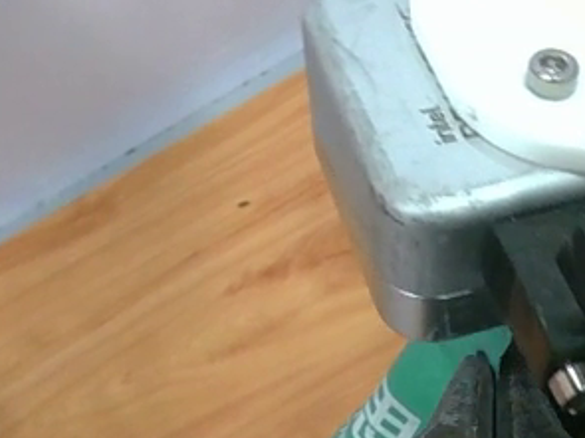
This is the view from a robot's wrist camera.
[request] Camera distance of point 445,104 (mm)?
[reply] Its depth is about 90 millimetres.
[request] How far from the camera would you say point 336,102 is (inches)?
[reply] 3.7 inches, roughly.
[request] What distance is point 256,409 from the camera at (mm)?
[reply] About 530 millimetres from the camera.
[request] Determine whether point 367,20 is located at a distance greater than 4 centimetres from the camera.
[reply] yes
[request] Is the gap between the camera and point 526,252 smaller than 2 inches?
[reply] no
